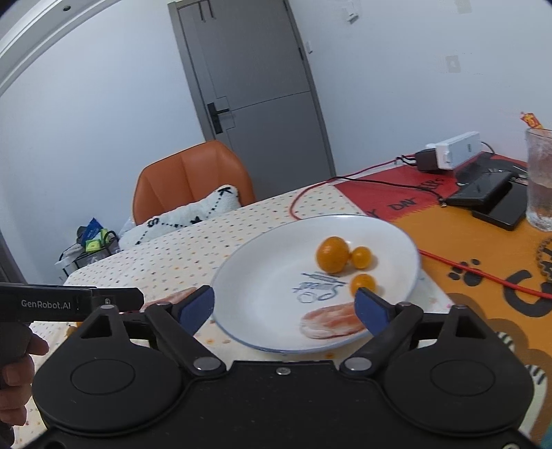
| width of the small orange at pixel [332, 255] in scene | 3 cm |
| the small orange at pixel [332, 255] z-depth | 26 cm |
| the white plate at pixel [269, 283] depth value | 29 cm |
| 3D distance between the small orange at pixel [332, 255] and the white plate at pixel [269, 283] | 8 cm |
